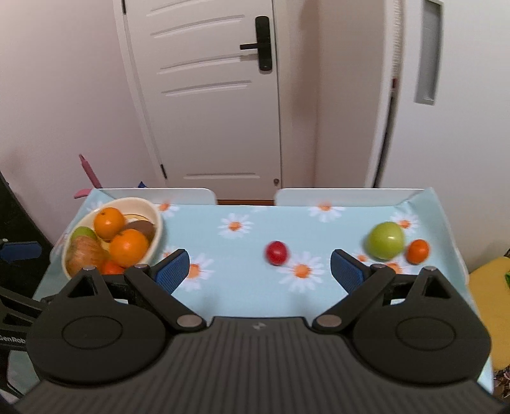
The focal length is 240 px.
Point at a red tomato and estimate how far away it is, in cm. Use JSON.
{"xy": [276, 252], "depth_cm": 31.3}
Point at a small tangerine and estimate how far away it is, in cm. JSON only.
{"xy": [418, 251], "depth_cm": 27.8}
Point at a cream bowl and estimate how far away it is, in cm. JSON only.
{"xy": [156, 220], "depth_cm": 36.5}
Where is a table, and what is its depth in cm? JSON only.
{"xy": [242, 229], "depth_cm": 37.9}
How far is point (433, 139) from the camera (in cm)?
36.8
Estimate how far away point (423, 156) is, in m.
0.393
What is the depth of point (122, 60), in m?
1.015
